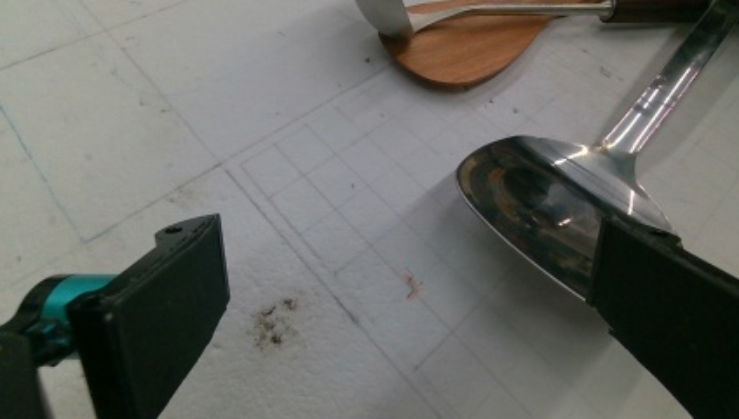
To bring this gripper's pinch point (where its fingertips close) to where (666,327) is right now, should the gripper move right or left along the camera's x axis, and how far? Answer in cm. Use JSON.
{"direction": "right", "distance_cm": 4.9}

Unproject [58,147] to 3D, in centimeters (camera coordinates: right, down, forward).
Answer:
(-14.8, -2.9, 17.9)

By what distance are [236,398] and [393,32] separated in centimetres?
18.7

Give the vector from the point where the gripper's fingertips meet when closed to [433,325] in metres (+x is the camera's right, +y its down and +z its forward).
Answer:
(0.015, 0.038, 0.034)

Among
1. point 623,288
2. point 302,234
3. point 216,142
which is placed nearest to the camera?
point 623,288

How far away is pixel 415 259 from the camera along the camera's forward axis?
161 millimetres

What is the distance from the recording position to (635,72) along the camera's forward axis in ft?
0.766

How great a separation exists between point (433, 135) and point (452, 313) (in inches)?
3.61

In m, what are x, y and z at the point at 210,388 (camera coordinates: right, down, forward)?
(-0.056, 0.063, 0.132)

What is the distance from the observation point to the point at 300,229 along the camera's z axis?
0.541 feet

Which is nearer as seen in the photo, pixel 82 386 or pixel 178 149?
pixel 82 386

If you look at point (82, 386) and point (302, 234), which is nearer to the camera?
point (82, 386)

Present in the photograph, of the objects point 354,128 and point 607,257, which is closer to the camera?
point 607,257

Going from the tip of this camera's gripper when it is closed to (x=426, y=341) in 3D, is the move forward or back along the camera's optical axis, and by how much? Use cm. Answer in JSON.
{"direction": "forward", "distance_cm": 3.1}

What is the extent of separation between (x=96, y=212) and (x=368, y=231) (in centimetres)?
11.9

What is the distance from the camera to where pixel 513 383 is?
139 mm

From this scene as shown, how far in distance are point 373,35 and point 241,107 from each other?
9.5 centimetres

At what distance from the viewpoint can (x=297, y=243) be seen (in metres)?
0.162

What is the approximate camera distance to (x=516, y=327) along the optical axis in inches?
5.89

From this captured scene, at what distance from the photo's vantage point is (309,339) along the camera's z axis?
14.2cm

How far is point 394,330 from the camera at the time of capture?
14.6 cm

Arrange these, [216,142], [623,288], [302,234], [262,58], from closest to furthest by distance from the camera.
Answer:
[623,288], [302,234], [216,142], [262,58]

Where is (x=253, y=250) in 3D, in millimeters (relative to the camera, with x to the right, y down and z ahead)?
(-49, 17, 159)

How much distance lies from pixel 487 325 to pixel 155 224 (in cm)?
14.4

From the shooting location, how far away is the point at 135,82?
20.2 centimetres

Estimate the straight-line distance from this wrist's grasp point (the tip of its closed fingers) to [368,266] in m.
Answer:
0.049

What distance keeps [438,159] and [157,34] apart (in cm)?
18.2
